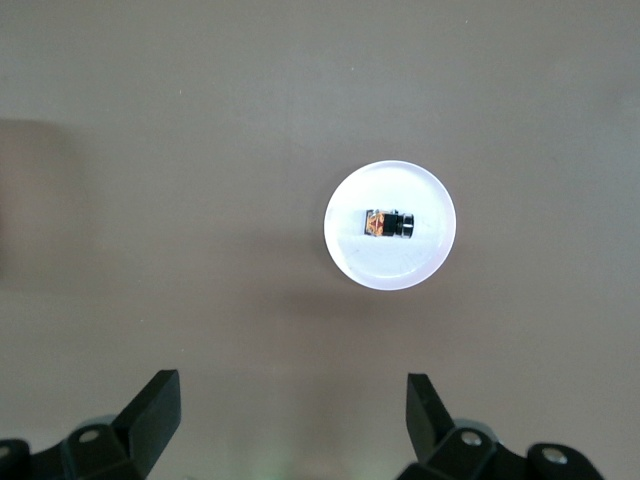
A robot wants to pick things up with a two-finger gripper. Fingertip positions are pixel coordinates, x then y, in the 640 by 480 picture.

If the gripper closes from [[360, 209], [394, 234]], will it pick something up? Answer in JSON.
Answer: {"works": false, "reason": "finger_hits_object"}

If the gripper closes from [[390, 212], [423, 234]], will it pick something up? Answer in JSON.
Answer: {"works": false, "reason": "finger_hits_object"}

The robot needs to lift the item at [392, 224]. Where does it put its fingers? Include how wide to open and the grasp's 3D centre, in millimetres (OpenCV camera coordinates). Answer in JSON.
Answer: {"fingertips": [[385, 241], [389, 203]], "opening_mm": 54, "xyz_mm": [93, -27, 555]}

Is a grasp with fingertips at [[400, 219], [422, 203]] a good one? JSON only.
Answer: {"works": false, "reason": "misses"}

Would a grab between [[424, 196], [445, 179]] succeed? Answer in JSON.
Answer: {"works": true}

